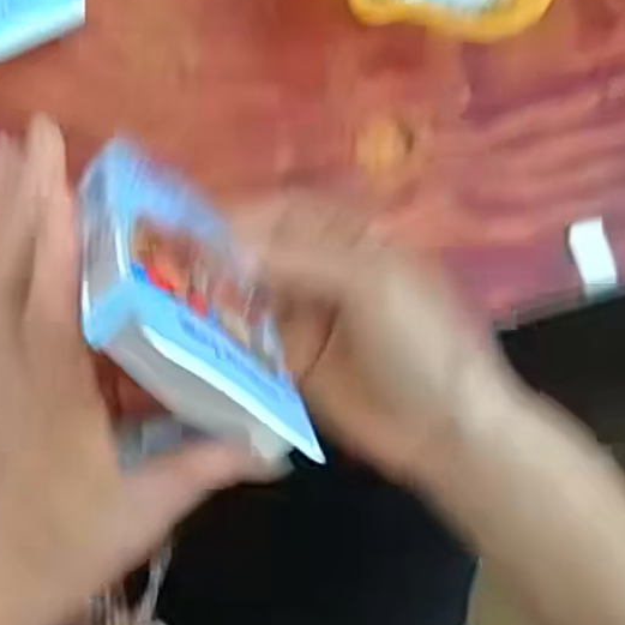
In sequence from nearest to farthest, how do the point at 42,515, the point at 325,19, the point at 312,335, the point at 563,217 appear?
1. the point at 42,515
2. the point at 312,335
3. the point at 325,19
4. the point at 563,217

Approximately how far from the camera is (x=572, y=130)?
403 mm

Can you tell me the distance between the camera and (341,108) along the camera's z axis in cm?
36.7

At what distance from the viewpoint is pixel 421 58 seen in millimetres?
378

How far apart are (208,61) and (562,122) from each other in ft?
0.585

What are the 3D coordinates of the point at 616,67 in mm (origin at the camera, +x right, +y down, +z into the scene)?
(152, -126, 412)

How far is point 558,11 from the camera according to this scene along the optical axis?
400 mm

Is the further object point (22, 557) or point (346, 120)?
point (346, 120)

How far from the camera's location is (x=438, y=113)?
383mm

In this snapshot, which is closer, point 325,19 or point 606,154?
point 325,19

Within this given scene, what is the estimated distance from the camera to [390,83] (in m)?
0.374

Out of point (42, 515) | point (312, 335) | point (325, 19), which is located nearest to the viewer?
point (42, 515)

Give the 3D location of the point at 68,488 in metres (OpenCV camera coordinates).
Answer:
(-0.075, 0.054, 0.242)

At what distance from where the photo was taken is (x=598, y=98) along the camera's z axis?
408mm

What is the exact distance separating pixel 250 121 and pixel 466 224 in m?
0.113

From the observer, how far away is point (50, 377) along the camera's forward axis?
23.6 cm

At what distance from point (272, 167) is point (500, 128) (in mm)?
117

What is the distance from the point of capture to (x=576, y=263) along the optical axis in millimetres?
403

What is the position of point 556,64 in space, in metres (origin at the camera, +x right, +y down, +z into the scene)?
(0.120, -0.125, 0.400)

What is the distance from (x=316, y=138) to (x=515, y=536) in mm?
183

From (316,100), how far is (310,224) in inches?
3.22

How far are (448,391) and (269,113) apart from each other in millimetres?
152

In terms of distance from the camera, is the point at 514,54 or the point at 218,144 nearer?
the point at 218,144
